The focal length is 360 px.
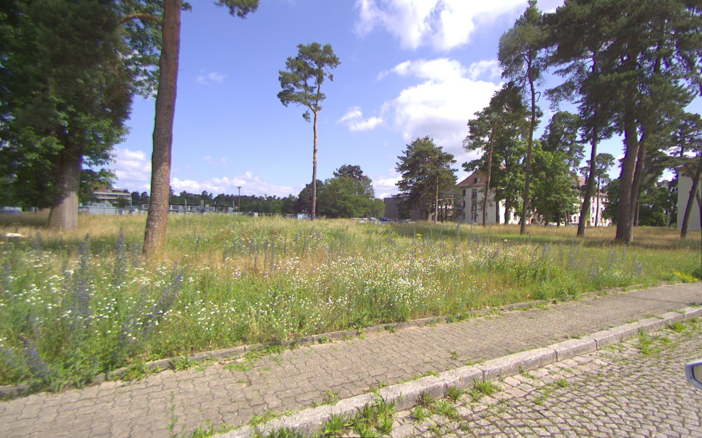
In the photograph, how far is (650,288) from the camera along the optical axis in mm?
7758

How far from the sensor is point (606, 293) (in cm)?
699

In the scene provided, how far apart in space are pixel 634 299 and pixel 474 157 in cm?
5658

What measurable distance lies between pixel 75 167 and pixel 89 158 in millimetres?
1547

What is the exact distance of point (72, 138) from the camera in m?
19.1

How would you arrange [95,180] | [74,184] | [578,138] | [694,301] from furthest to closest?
[95,180] → [74,184] → [578,138] → [694,301]

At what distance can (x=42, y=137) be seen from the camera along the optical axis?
18.6 metres

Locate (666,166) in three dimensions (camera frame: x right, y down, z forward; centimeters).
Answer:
(5727, -968, 6585)

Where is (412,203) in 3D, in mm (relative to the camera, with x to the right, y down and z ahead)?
(9845, -2881, 60328)

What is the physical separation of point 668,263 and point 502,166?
48.4m

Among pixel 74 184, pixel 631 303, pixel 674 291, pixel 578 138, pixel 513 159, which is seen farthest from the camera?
pixel 513 159

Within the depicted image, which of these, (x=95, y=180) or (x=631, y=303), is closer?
(x=631, y=303)

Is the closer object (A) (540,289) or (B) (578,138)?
(A) (540,289)

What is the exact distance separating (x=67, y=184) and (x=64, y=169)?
2.67 ft

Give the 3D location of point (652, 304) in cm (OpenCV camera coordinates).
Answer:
(515, 137, 620)

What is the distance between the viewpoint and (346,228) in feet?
43.8

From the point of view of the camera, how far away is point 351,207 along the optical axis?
245 ft

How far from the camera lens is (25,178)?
21401 millimetres

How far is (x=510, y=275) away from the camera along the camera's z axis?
273 inches

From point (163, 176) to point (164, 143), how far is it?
3.04 ft

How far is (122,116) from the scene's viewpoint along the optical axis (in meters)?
11.1

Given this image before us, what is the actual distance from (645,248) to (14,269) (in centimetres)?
2096

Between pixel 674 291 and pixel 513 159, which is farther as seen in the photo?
pixel 513 159
